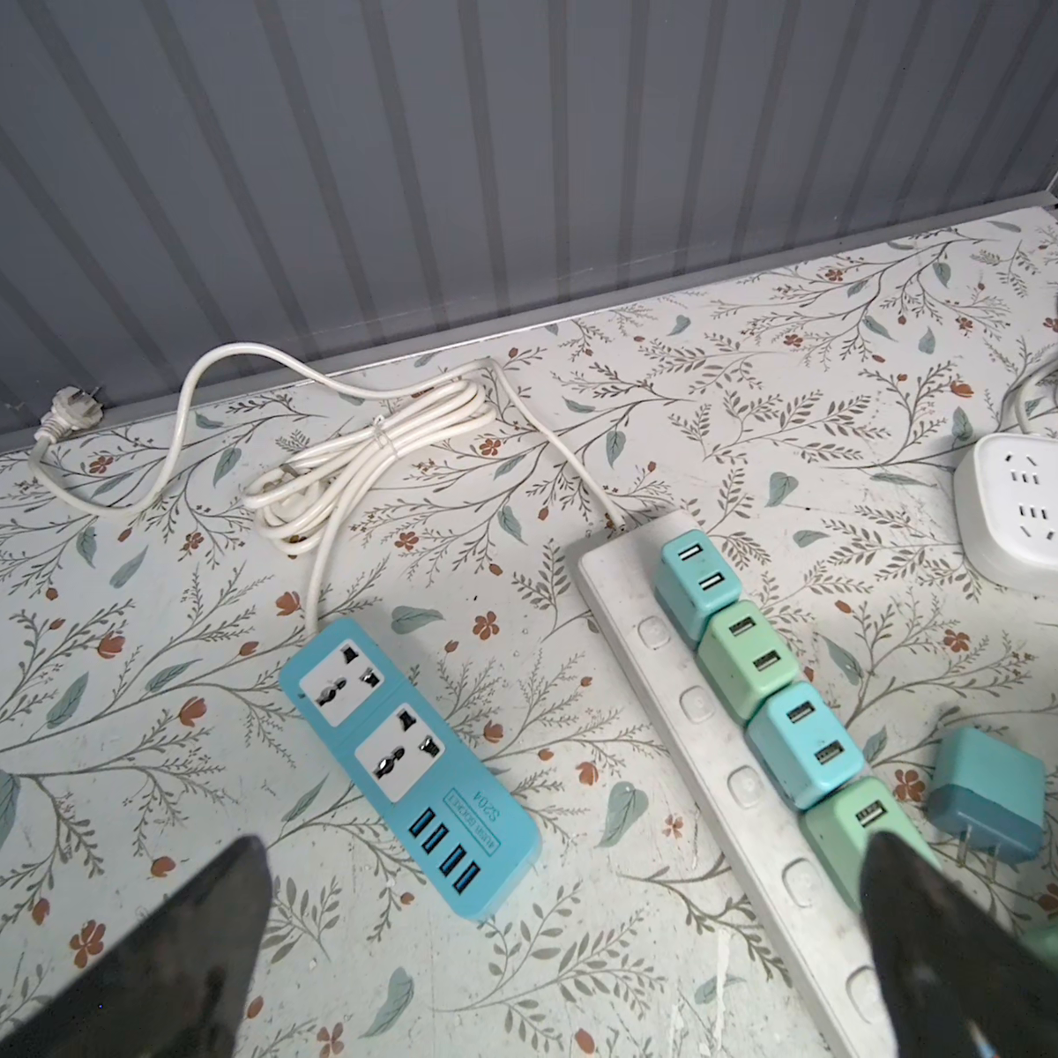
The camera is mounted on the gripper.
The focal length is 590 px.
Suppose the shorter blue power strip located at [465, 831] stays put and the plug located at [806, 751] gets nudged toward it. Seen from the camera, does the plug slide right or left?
left

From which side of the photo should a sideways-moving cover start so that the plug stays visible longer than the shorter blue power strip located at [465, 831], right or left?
left

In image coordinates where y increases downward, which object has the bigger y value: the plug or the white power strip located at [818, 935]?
the white power strip

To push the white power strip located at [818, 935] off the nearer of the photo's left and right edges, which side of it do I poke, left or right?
left

